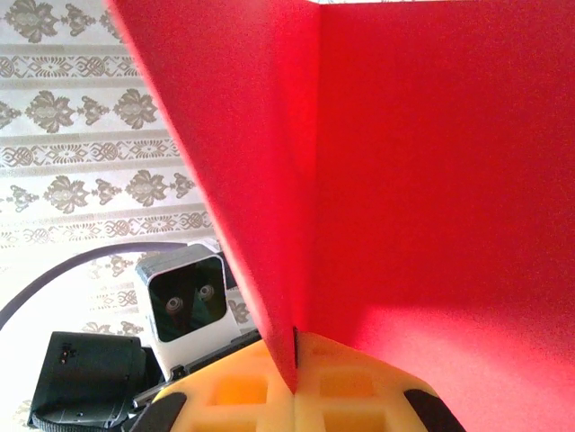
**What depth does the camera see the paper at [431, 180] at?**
It's roughly 0.12 meters from the lens.

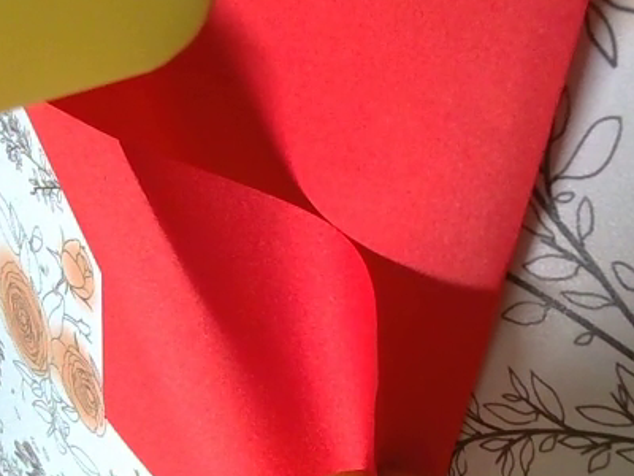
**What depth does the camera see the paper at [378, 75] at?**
It's roughly 0.07 meters from the lens.

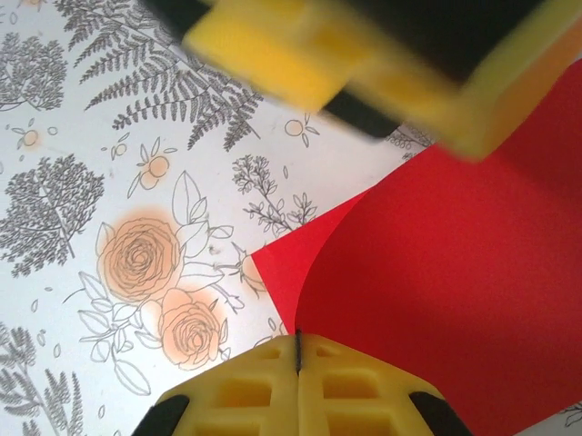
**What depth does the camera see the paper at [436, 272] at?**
It's roughly 0.13 meters from the lens.

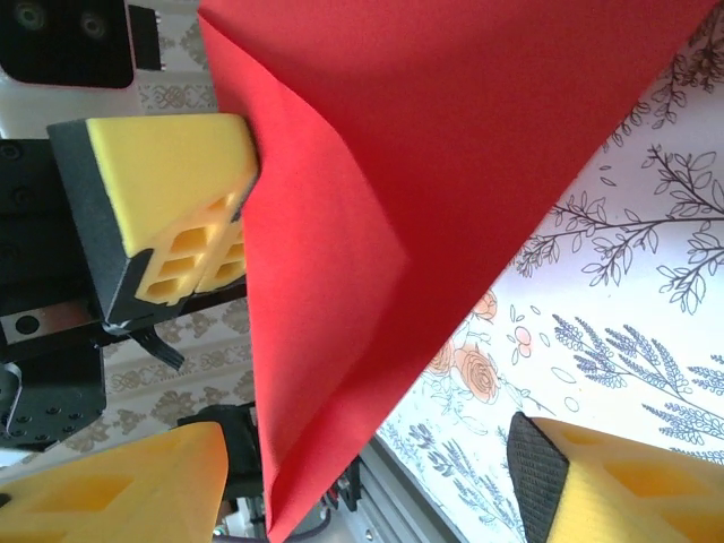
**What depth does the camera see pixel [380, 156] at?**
It's roughly 0.08 meters from the lens.

